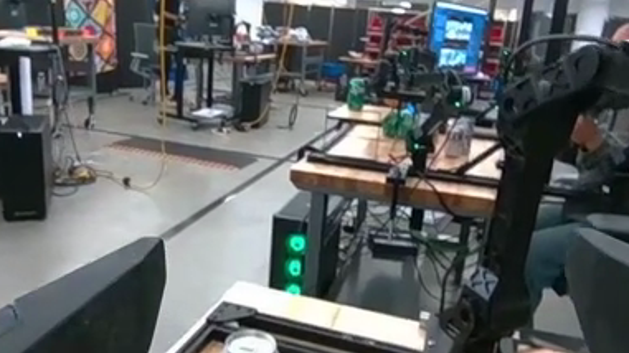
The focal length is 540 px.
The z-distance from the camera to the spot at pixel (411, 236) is 2.792 meters.
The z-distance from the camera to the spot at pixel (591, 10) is 5.001 meters.
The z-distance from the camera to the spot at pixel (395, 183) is 1.718 meters.
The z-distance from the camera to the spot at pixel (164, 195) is 3.952 meters.
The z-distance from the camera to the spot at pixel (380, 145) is 2.148 meters.
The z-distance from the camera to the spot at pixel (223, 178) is 4.422 meters.
